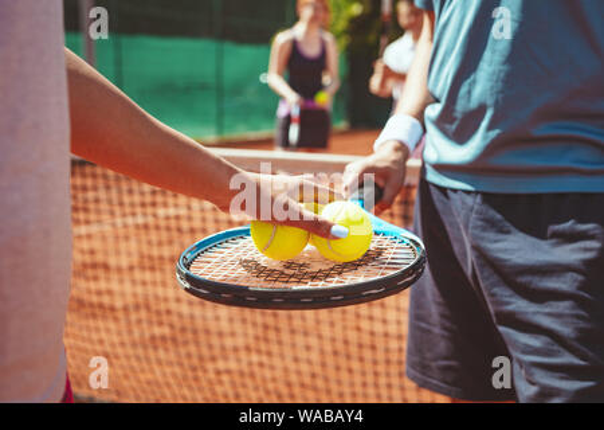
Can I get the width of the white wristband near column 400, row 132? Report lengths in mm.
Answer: Probably around 66 mm.
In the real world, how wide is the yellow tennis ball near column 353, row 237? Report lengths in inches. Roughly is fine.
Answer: Somewhere near 3 in.
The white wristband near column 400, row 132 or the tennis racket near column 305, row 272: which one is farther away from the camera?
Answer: That's the white wristband.
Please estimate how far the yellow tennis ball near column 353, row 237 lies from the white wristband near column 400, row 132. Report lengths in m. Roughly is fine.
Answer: Just about 0.22 m.
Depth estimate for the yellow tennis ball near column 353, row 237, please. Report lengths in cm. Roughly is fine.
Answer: Roughly 106 cm from the viewpoint.
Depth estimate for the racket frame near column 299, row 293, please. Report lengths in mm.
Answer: The camera is 944 mm from the racket frame near column 299, row 293.
